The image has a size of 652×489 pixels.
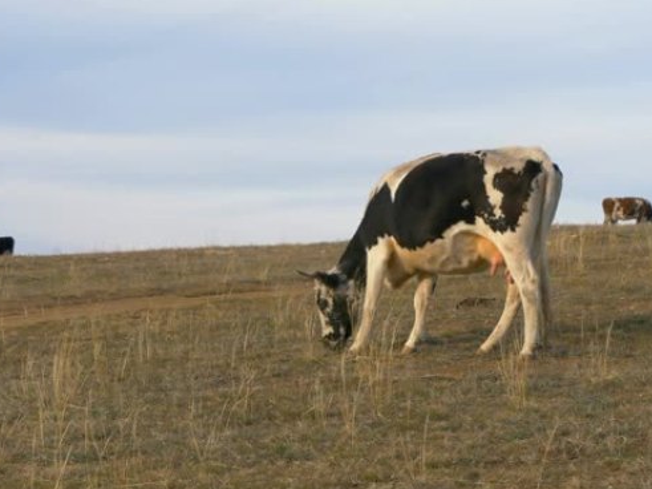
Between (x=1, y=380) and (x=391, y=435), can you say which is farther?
(x=1, y=380)

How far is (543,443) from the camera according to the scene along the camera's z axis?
9250 millimetres

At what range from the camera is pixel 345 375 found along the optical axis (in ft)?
41.0

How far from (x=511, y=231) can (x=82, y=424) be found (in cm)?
510

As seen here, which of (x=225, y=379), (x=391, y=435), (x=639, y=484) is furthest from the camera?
(x=225, y=379)

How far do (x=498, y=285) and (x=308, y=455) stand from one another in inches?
459

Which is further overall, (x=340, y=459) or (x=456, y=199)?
(x=456, y=199)

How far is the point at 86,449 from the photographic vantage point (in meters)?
9.76

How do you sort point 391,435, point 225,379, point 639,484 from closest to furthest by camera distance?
point 639,484, point 391,435, point 225,379

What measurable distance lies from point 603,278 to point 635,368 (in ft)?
25.8

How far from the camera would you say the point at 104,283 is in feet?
83.0

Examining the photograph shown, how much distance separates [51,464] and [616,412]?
4.38m

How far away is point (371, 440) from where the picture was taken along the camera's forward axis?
964 centimetres

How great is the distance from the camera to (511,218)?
43.9 feet

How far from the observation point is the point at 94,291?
23798 millimetres

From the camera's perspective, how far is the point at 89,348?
620 inches

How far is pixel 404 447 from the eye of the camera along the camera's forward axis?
9247mm

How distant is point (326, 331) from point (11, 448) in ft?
17.8

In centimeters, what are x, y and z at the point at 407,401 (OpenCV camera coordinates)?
(69, 134, 1101)

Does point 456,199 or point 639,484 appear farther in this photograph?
point 456,199

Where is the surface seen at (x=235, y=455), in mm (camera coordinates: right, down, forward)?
(-656, 1528, 9382)

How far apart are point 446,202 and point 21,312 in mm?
9724

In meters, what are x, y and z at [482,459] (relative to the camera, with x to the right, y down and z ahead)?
(1.09, 1.50, 9.03)
